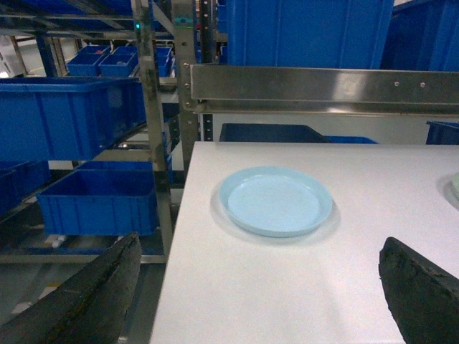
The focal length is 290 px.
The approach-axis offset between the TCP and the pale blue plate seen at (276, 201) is thirty-two centimetres.
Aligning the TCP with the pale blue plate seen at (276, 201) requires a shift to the right.
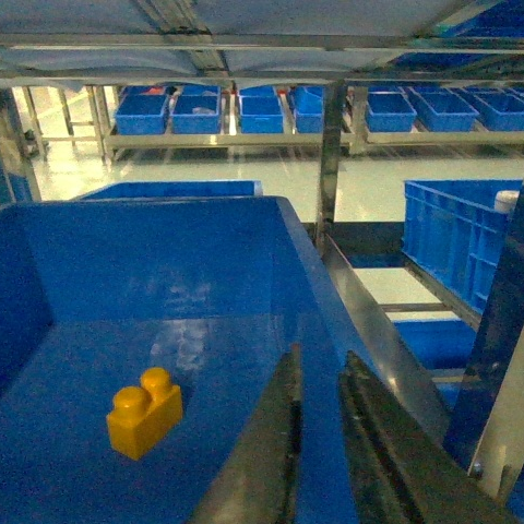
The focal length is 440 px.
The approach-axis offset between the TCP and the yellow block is nineteen centimetres.
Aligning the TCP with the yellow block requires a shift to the left.
